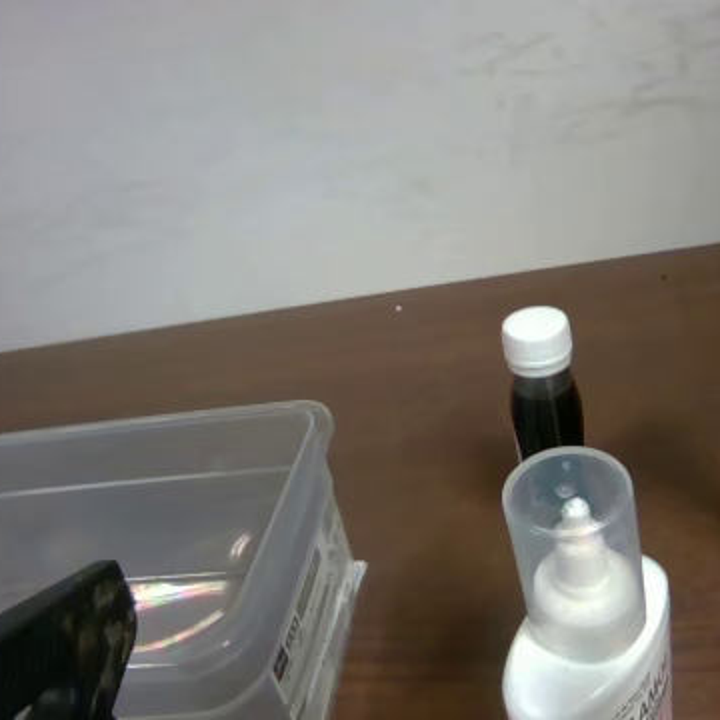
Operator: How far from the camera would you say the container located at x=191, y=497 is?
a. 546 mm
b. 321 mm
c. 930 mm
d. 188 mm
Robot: b
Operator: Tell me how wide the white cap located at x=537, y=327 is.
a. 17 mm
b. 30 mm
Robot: b
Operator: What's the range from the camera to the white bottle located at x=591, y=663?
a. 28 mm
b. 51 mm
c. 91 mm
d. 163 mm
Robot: d
